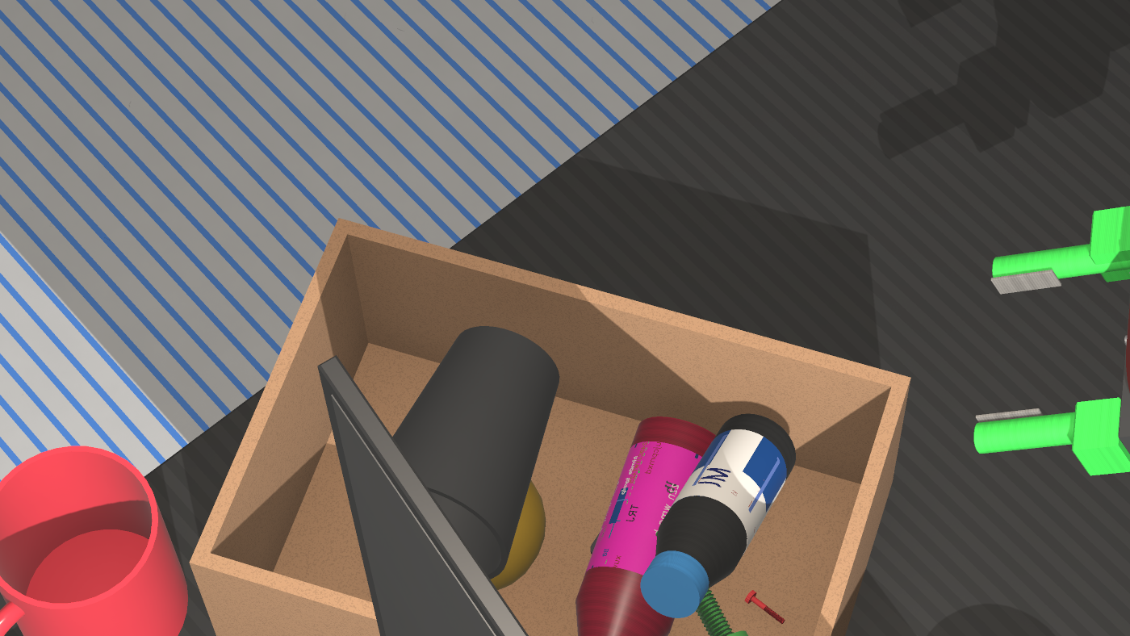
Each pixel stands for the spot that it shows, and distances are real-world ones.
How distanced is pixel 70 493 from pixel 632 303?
30.4 centimetres

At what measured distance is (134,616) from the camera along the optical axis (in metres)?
1.359

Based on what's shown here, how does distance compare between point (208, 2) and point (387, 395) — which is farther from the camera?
point (208, 2)

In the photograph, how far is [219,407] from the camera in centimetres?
246.7

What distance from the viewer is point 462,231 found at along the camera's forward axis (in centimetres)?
254.7

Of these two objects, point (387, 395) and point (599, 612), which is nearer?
point (599, 612)

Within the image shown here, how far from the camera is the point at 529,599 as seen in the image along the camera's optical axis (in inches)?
55.95

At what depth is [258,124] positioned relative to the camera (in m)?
2.610

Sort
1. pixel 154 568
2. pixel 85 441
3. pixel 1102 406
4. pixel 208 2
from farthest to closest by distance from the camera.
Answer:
pixel 208 2
pixel 85 441
pixel 154 568
pixel 1102 406

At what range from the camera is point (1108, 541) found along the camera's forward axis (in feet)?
4.693

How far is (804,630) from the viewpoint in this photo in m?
1.408

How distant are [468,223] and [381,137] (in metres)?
0.127

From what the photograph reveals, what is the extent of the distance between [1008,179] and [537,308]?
12.07 inches

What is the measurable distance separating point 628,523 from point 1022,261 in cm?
26.0

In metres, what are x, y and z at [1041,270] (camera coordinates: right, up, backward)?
(0.214, 0.021, -1.235)

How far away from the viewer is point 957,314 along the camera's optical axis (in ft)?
4.912

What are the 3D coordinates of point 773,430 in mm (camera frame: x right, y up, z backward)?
(105, -57, -1385)
